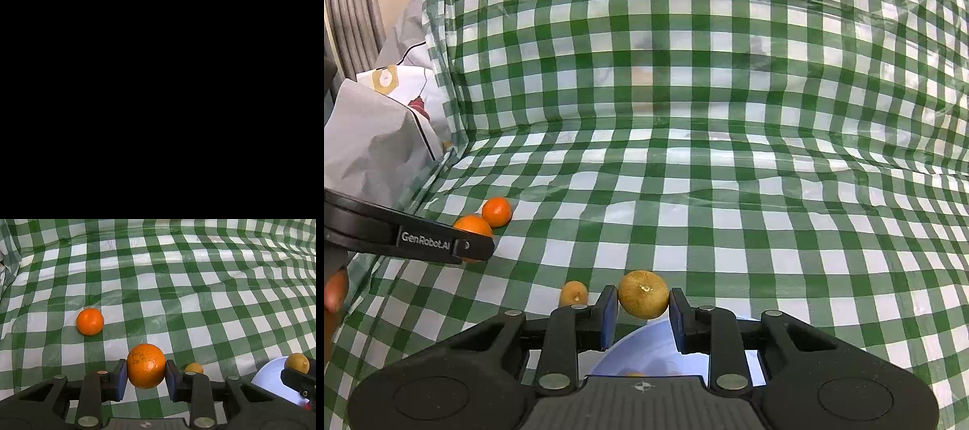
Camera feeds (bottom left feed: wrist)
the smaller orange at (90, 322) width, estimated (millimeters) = 40
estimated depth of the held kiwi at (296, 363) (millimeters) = 147
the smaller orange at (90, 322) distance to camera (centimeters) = 26.1
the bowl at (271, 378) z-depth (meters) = 0.245
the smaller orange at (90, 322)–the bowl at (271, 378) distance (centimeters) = 28.1
